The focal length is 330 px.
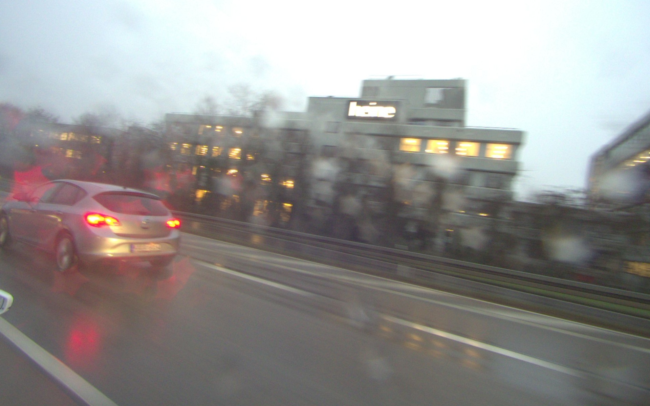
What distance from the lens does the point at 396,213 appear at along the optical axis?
106ft

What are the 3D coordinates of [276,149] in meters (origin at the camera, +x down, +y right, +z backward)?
(-6.17, -5.13, -34.38)

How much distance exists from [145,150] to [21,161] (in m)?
25.4

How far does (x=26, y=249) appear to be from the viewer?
604cm

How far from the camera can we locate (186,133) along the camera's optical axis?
142ft

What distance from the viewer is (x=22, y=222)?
615 centimetres

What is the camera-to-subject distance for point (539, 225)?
2417cm

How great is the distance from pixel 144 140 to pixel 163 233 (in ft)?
138

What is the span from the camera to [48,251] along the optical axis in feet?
18.3

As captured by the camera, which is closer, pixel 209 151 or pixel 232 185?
pixel 209 151

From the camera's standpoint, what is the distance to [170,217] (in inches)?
208

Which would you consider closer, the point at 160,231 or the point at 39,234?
the point at 160,231

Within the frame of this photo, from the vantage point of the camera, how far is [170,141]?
40.8 m

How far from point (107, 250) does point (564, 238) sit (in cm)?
3151

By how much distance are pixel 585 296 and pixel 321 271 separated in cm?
604

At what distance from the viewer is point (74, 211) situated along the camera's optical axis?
17.1 feet

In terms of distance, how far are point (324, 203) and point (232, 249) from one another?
21095 mm

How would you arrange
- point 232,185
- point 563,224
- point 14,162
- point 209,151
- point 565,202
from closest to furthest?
point 563,224
point 565,202
point 209,151
point 232,185
point 14,162

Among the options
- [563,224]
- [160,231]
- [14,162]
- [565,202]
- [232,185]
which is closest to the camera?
[160,231]

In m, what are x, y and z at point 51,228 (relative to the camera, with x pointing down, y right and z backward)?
(0.26, -4.49, -5.46)

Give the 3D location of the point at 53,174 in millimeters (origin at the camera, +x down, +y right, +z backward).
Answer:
(-5254, -39919, -48796)

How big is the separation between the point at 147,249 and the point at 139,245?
0.13 m

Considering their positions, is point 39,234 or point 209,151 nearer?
point 39,234
